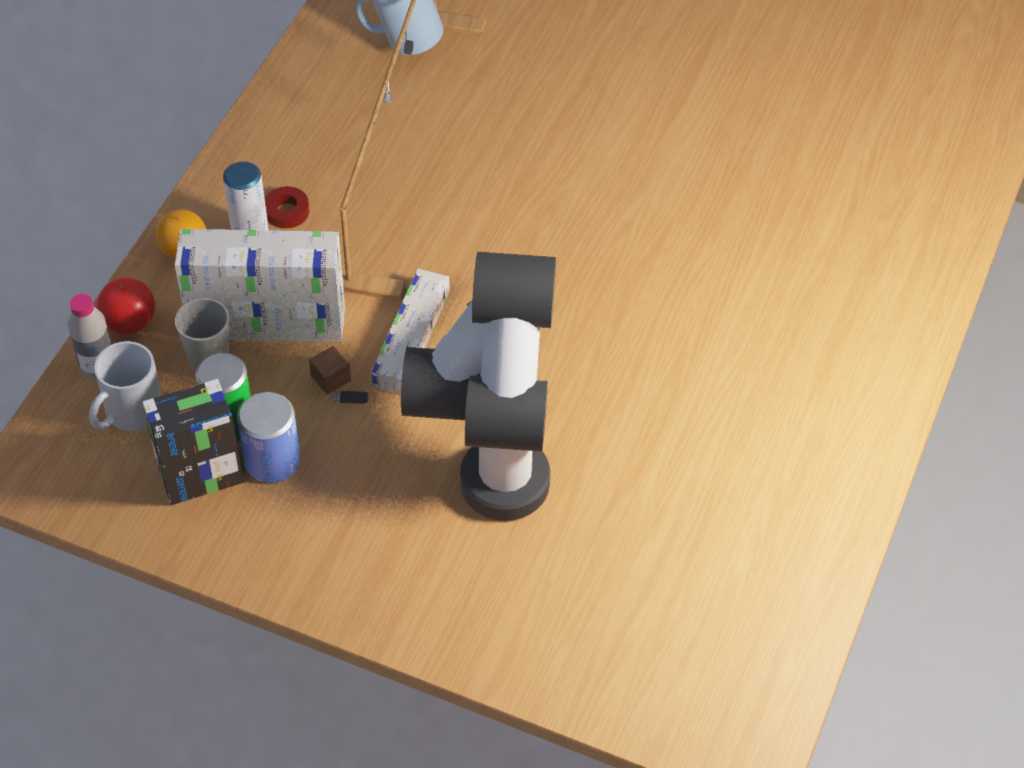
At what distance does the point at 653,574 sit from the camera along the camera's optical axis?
8.342ft

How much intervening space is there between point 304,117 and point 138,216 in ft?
3.864

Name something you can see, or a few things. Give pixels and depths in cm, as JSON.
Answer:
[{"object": "cup", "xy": [203, 329], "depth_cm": 270.8}, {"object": "mug", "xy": [124, 386], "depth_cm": 270.1}]

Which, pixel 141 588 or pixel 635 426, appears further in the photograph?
pixel 141 588

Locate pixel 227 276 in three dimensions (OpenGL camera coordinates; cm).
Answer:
(-38.0, 14.4, -264.4)

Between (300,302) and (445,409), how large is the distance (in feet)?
1.002

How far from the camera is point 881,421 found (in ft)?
8.827

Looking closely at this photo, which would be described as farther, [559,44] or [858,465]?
[559,44]

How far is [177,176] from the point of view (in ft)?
13.657

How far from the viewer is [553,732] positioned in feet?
7.907

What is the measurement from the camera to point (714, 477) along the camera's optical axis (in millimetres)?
2633

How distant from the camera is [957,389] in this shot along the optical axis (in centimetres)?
386.1

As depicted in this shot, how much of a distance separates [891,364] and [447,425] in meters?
0.624

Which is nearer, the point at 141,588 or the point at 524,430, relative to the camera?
the point at 524,430

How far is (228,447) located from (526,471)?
38.5 centimetres

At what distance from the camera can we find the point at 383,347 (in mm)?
2709

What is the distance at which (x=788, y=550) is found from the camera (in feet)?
8.421

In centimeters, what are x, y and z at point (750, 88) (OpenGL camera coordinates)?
(36.9, 45.7, -306.1)
